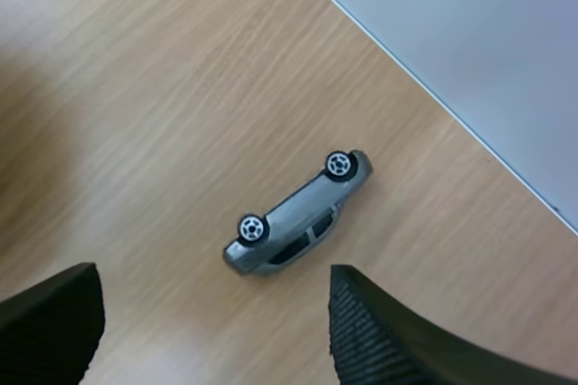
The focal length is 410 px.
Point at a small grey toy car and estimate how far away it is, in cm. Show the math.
Position in the image: (272, 241)
Edges: (230, 266), (371, 165)
Size in pixels = √((371 − 230)² + (266 − 165)²) = 173 px
Actual size ≈ 6.6 cm
Depth = focal length × actual size ÷ size in pixels = 410 × 6.6 ÷ 173 = 15.6 cm
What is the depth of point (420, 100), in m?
0.179
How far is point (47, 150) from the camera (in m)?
0.173
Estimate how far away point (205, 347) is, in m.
0.163
